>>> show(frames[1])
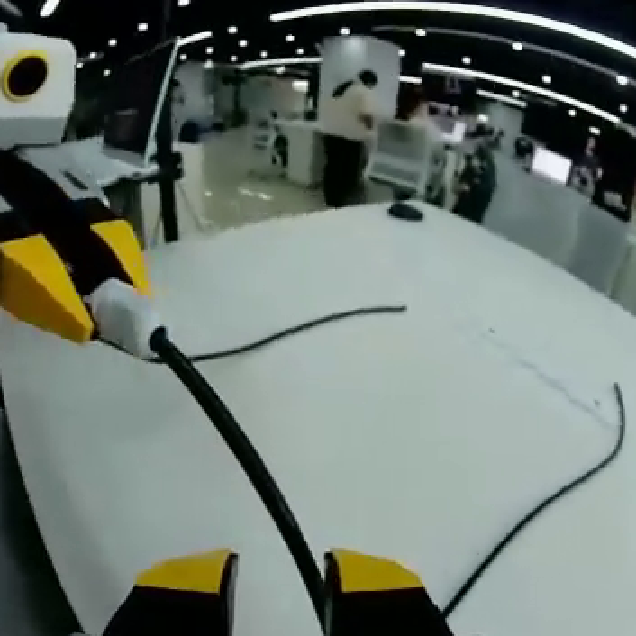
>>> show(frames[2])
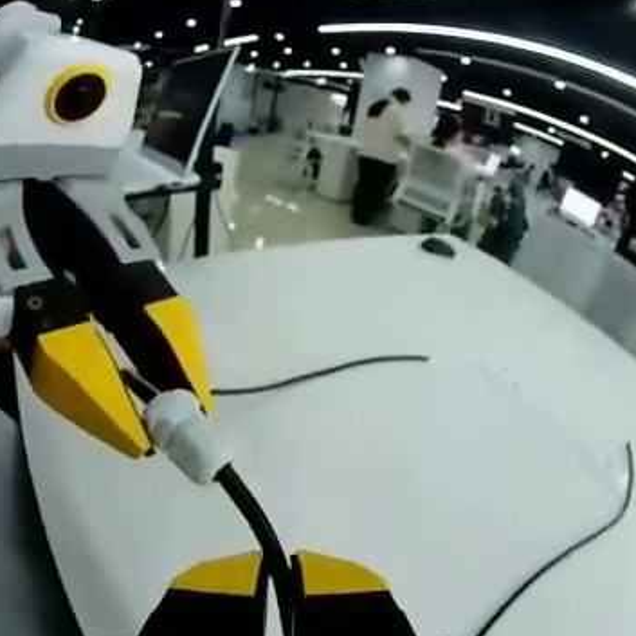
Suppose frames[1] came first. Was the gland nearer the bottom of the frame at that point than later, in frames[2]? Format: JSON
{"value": "no"}
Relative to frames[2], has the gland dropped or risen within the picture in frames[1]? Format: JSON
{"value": "risen"}
